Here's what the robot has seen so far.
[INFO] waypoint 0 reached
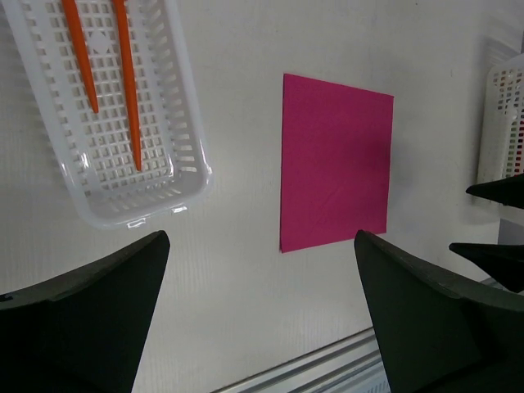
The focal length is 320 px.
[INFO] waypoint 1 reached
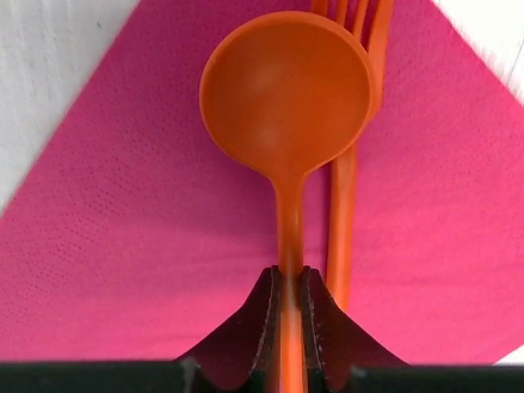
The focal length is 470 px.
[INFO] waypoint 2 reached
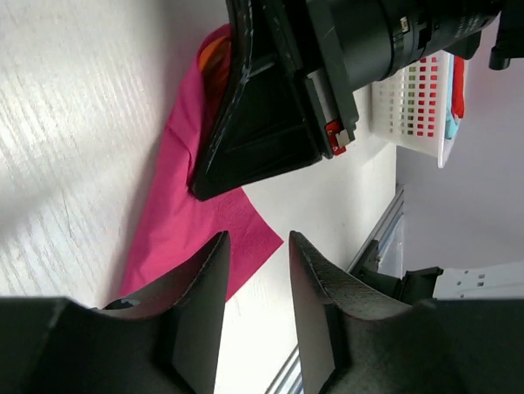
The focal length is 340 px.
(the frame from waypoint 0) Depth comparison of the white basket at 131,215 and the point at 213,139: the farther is the point at 213,139.
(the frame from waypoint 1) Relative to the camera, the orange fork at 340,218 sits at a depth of 15.1 centimetres.
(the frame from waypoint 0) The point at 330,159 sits 40.1 centimetres from the camera.
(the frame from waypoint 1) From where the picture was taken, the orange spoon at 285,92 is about 11.5 centimetres away.
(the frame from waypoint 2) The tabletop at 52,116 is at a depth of 15.7 centimetres.
